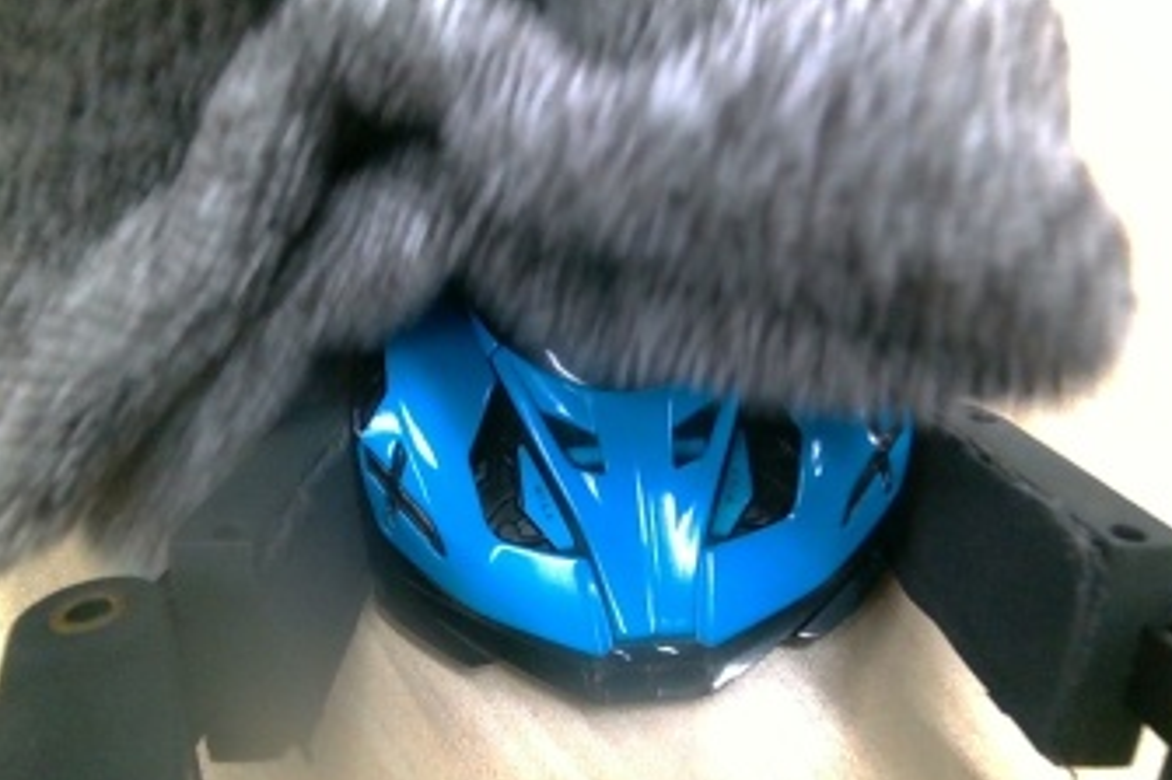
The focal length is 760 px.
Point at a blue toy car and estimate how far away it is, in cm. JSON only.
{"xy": [624, 529], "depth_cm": 7.5}
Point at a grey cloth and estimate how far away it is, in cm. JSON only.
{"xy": [739, 180], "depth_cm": 6.1}
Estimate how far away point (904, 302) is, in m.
0.06
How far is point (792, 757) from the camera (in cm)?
9.2
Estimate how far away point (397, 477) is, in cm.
7.6
